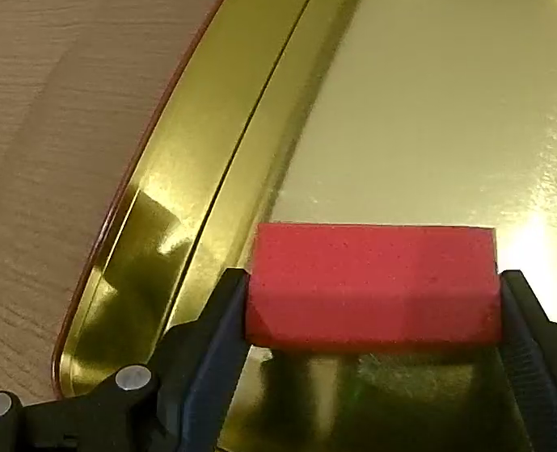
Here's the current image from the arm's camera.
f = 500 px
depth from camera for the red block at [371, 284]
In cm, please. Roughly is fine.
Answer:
11 centimetres
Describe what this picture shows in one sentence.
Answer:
A black gripper holds a red block over a shiny gold metal tin or tray resting on a brown wood-grain surface.
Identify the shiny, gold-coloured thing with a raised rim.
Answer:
It is a metal tin or tray.
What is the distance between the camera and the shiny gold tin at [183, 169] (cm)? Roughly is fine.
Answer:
13 centimetres
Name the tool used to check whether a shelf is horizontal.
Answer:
A spirit level
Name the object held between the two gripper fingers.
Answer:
It is a red rectangular block.
